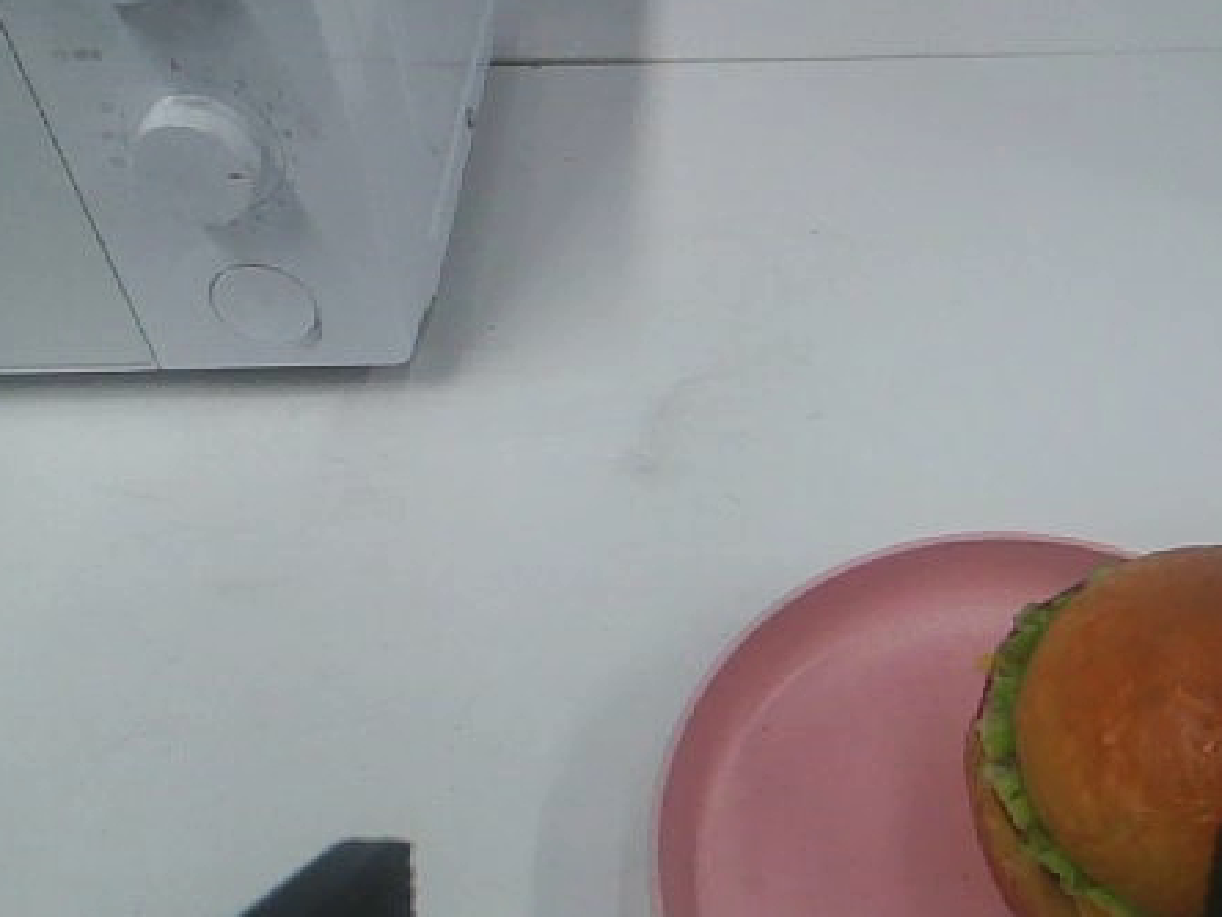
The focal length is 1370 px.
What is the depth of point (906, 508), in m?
0.486
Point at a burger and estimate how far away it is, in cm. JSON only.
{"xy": [1195, 692], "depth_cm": 31.3}
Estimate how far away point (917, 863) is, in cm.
39.0
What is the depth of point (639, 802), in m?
0.409
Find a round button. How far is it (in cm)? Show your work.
Location: (260, 301)
Edges: (213, 305), (317, 305)
Apparent size = 317 - 213 = 104 px
Actual size ≈ 3.6 cm
Depth = focal length × actual size / apparent size = 1370 × 3.6 / 104 = 47.4 cm
